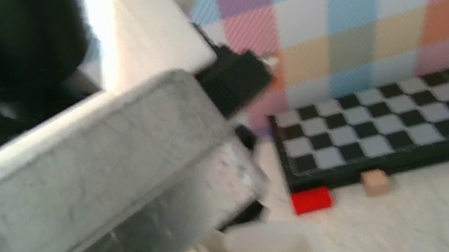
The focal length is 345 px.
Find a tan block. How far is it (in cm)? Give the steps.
Pixel: (373, 181)
Endpoints: (371, 169), (380, 195)
Span in the image = √((380 − 371)² + (195 − 169)²) = 28 px
Real span ≈ 4.2 cm
Distance from the camera = focal length × real span / span in the image = 345 × 4.2 / 28 = 51.8 cm
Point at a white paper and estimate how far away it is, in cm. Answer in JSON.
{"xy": [288, 249], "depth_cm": 10.7}
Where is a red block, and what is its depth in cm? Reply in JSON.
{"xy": [311, 199], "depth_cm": 57.1}
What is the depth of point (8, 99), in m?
0.119
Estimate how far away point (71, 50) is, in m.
0.121
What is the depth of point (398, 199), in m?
0.545
